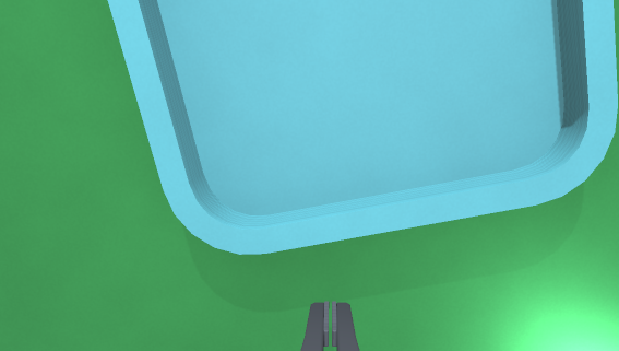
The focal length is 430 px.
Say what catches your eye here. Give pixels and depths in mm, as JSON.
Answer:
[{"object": "tray", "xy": [362, 68], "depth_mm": 118}]

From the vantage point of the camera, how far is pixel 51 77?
0.419ft

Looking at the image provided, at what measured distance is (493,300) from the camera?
5.22 inches

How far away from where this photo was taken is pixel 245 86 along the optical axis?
0.121m

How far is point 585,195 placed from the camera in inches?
4.86

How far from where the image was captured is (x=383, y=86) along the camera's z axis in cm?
11.8

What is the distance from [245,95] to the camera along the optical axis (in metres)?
0.122

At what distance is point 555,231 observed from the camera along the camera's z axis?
0.415ft
